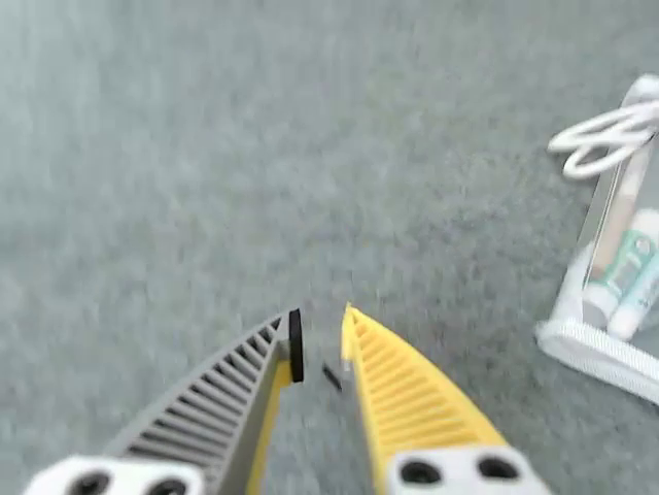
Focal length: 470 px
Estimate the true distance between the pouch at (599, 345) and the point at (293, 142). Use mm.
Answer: My estimate is 182 mm.
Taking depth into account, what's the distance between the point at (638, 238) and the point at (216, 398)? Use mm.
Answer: Best guess: 245 mm.
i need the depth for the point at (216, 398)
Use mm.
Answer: It's about 93 mm away.
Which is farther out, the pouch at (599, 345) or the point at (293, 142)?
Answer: The more distant is the point at (293, 142).
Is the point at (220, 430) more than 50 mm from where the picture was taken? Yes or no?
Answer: yes
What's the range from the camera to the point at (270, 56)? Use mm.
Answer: It's roughly 309 mm from the lens.
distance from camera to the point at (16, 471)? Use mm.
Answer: 176 mm from the camera.
